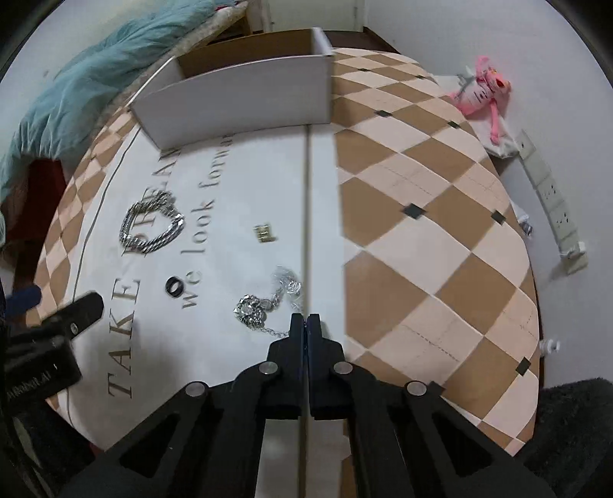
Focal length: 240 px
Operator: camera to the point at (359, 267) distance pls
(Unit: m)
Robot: 0.141 m
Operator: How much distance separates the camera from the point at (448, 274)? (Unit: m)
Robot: 0.134 m
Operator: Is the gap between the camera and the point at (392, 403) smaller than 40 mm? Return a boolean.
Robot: false
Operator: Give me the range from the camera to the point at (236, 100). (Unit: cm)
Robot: 15.8 cm
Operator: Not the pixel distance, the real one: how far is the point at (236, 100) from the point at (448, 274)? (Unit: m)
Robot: 0.209 m
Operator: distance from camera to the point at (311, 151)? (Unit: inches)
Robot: 7.0 in
